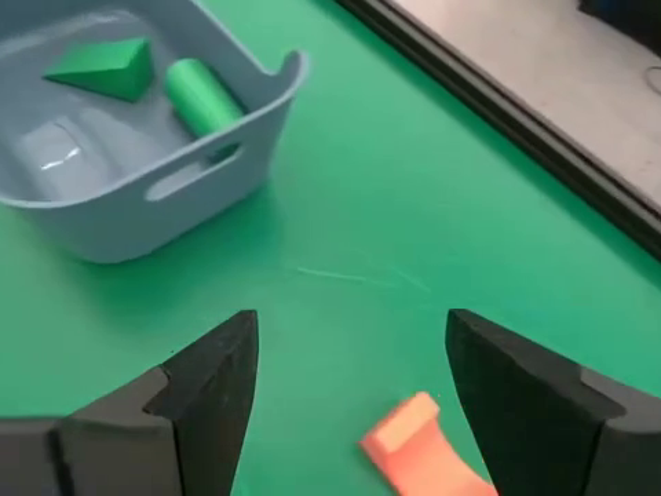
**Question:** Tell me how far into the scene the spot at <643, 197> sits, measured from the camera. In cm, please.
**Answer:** Somewhere near 28.2 cm.

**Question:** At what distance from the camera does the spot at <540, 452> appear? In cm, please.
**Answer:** Depth: 7.0 cm.

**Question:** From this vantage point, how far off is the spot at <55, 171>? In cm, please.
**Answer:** I'd estimate 22.5 cm.

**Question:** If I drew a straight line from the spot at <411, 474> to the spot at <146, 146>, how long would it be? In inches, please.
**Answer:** It's about 8.2 in.

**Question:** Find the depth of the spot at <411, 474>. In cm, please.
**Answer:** Looks like 18.3 cm.

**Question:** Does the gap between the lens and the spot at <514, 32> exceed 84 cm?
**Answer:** yes

